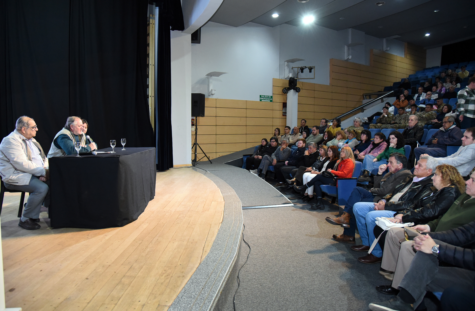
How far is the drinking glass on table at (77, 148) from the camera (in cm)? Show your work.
Edge pixels: (77, 141), (77, 156)
Actual size ≈ 13.9 cm
Size in the image = 156 − 141 = 15 px
Focal length ≈ 280 px
Depth = focal length × actual size ÷ size in the image = 280 × 13.9 ÷ 15 = 259.5 cm
